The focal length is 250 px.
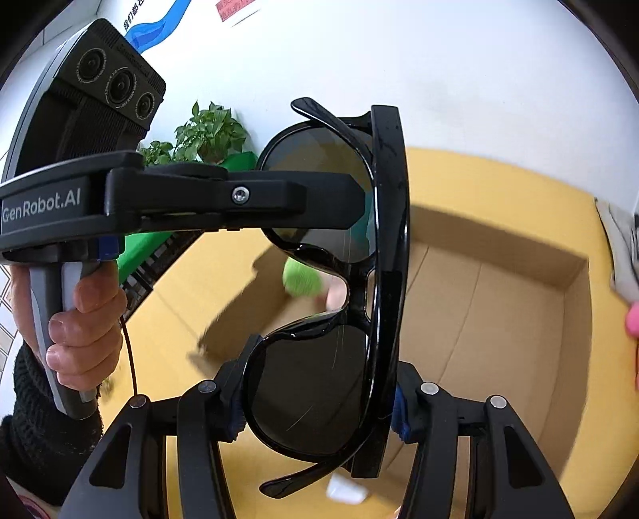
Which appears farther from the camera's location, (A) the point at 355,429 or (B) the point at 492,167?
(B) the point at 492,167

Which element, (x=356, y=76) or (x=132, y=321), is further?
(x=356, y=76)

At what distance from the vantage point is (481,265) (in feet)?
1.086

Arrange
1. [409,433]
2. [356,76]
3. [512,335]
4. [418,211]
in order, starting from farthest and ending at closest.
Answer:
[356,76] → [418,211] → [512,335] → [409,433]

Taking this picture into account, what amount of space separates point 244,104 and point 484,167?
3.343 feet

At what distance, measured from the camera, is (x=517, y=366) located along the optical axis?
0.219 meters

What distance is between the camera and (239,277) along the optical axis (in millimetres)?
489

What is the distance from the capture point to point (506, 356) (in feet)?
0.766

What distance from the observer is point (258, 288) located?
354 millimetres

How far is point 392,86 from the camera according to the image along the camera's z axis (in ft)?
1.853

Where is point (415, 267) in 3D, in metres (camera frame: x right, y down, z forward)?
(0.157, -0.011, 0.369)

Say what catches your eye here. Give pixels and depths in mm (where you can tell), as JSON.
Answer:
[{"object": "potted plant", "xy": [208, 136], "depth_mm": 919}, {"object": "open cardboard box", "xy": [519, 311], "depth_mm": 262}, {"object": "small white scrap", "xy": [346, 491]}]

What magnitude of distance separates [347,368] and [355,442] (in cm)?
3.5

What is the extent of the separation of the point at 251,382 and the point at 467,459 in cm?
26.3

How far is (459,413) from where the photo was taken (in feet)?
0.216

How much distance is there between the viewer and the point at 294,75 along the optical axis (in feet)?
2.248

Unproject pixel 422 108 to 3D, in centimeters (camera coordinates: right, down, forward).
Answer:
(32.4, -50.9, 57.2)

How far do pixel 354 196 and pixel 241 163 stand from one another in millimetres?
1217
